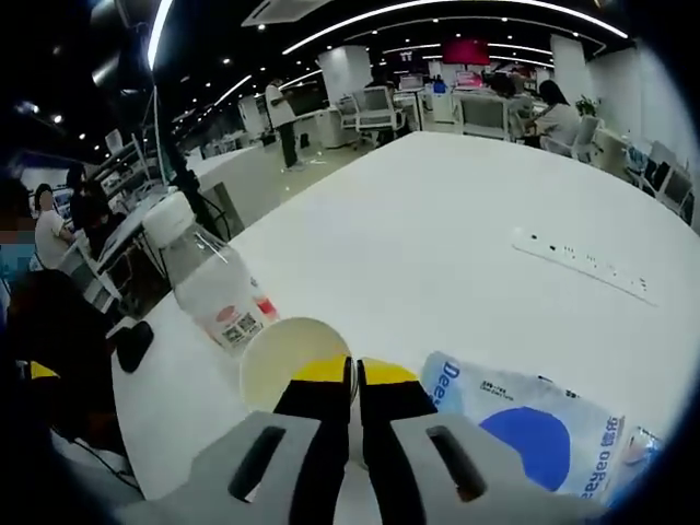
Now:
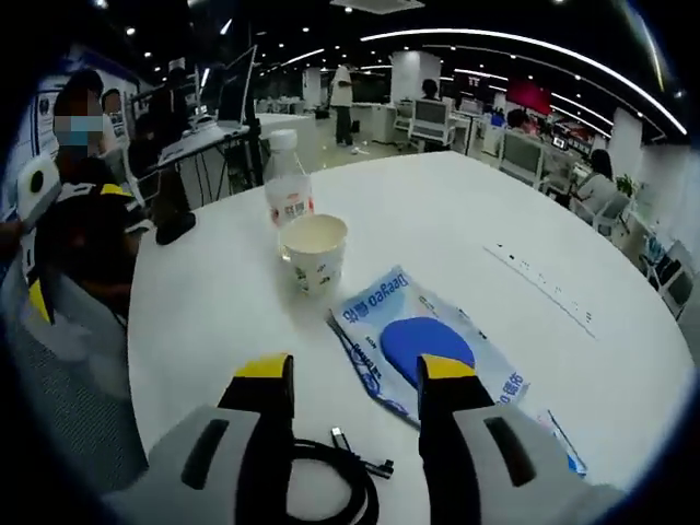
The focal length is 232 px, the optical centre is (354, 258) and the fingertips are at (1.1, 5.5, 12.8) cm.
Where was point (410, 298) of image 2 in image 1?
[470, 390]
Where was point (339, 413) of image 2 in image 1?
out of view
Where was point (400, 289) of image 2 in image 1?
[453, 384]
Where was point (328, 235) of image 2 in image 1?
[315, 346]
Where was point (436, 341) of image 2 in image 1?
[530, 441]
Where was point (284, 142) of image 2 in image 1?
[164, 231]
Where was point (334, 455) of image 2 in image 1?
out of view
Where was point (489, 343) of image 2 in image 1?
[581, 401]
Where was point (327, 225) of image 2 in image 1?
[307, 332]
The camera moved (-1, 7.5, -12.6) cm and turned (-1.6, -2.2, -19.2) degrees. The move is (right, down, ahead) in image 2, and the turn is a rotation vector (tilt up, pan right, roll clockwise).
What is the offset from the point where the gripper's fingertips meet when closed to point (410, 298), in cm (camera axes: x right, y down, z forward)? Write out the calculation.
In image 1: (470, 390)
Lens distortion: too large to triangulate
Depth ≈ 26.4 cm
Right of the camera ≈ 6.6 cm
Down from the camera ≈ 4.7 cm
From the fingertips = (right, down, depth) − fingertips = (6.6, 4.7, 26.4) − (1.1, 5.5, 12.8) = (5.5, -0.8, 13.6) cm
Between the fingers? no
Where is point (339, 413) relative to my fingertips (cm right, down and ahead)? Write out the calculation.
In image 1: out of view, so can't triangulate
Depth ≈ 17.3 cm
Right of the camera ≈ -1.3 cm
Down from the camera ≈ 13.9 cm
From the fingertips = (right, down, depth) − fingertips = (-1.3, 13.9, 17.3) − (1.1, 5.5, 12.8) = (-2.4, 8.4, 4.5) cm
Between the fingers? no
